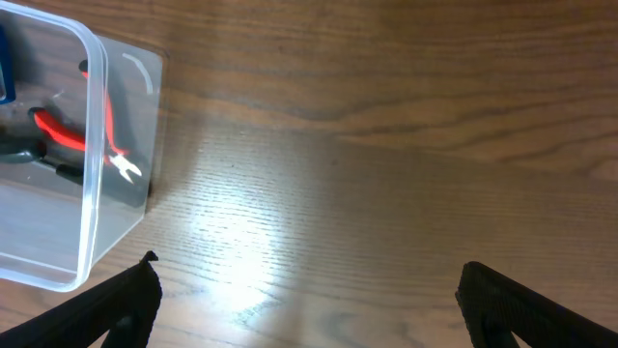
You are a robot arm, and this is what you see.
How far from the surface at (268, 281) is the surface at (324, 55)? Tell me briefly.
roughly 22.6 centimeters

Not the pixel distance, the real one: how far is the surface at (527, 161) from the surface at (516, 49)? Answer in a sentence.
They're about 9.5 centimeters apart.

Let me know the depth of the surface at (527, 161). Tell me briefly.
About 27.0 centimeters.

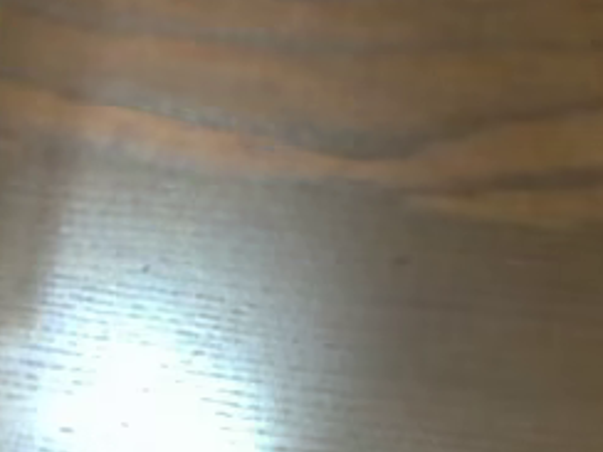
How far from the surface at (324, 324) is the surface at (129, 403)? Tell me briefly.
roughly 8.4 centimeters

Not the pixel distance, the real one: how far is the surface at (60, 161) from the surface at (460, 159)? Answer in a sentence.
They're about 14.4 centimeters apart.

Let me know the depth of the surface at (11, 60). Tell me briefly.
About 29.0 centimeters.

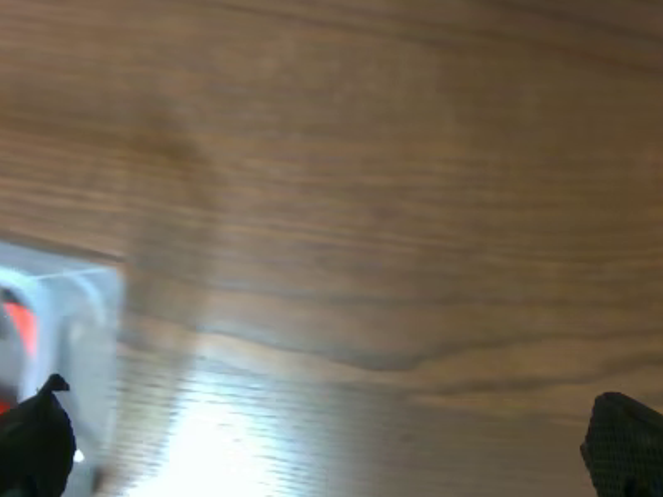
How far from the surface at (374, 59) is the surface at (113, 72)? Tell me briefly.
roughly 14.4 centimeters

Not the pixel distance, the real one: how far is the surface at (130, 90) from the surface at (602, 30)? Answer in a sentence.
They're about 25.3 centimeters apart.

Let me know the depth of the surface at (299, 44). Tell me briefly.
About 28.7 centimeters.

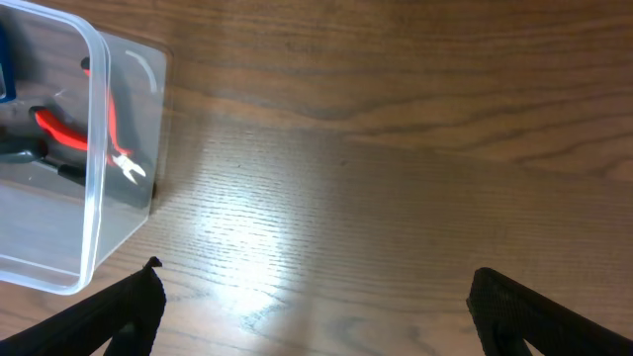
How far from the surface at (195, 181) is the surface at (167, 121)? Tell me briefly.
roughly 5.9 centimeters

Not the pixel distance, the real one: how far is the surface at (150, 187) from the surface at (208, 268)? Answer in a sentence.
They're about 9.8 centimeters apart.

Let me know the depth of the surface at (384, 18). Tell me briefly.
About 24.8 centimeters.

